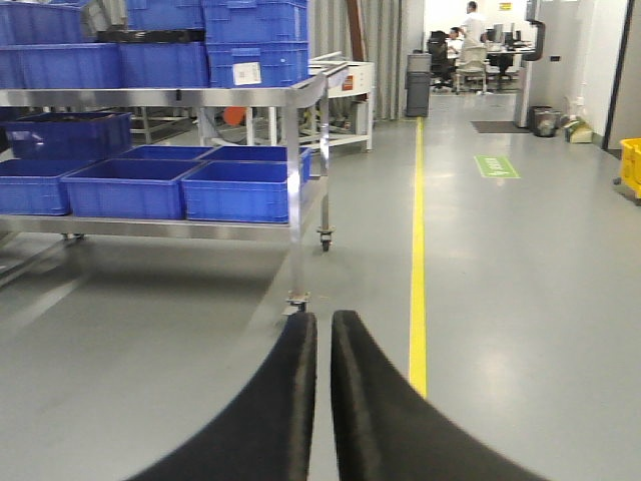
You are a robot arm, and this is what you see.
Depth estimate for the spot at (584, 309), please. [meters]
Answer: It's roughly 1.923 m from the lens.
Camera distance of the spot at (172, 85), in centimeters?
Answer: It's 187.3 cm away.
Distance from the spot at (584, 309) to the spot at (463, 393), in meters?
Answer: 0.758 m or so.
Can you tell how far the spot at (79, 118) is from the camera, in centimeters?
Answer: I'd say 232.4 cm.
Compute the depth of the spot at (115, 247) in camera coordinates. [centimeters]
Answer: Its depth is about 264.8 cm.
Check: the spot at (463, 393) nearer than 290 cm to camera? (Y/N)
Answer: Y
